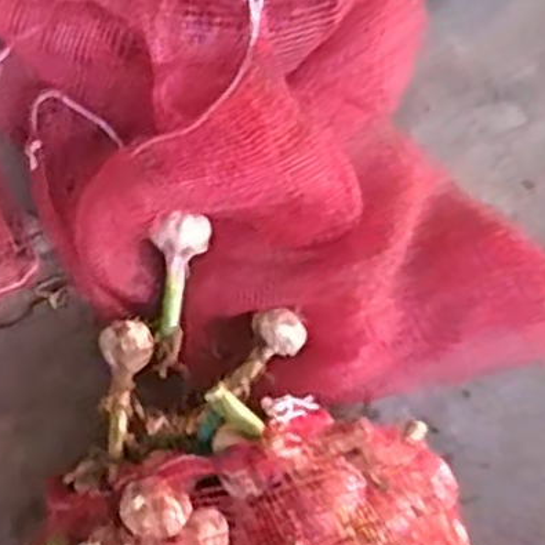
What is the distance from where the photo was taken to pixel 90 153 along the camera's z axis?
0.827m

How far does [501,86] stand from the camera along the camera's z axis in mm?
921

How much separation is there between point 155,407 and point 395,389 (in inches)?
9.31

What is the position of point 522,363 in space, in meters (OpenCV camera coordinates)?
(0.237, 0.088, 0.840)

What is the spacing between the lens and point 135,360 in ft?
2.506

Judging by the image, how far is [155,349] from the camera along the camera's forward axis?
2.547ft

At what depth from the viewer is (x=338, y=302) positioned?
2.544ft

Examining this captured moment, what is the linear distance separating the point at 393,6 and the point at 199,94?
0.206 metres

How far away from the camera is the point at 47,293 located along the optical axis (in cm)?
80.1

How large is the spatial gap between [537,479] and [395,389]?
0.162 meters

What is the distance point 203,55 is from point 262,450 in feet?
1.231

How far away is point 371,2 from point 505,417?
428 mm

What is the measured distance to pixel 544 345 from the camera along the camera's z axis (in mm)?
833

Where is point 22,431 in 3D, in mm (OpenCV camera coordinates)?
(-261, 166, 816)

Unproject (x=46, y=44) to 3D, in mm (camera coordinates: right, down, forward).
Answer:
(-229, -231, 788)

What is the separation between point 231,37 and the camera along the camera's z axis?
0.771 metres

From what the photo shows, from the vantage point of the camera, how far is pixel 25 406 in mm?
812

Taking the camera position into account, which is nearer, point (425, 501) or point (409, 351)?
point (425, 501)

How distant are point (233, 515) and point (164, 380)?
0.184m
